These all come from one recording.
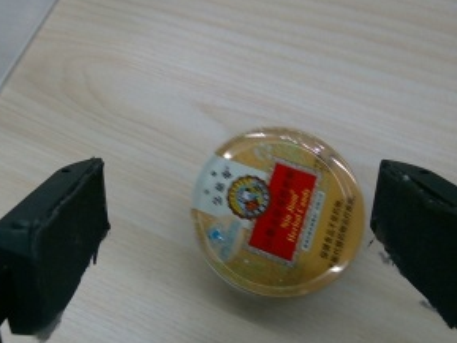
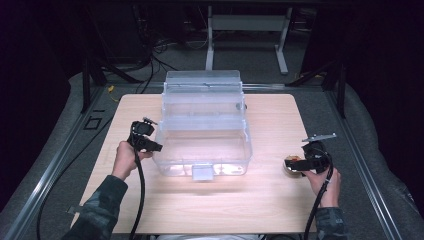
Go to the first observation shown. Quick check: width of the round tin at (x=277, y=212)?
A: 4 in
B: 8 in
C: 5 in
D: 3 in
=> D
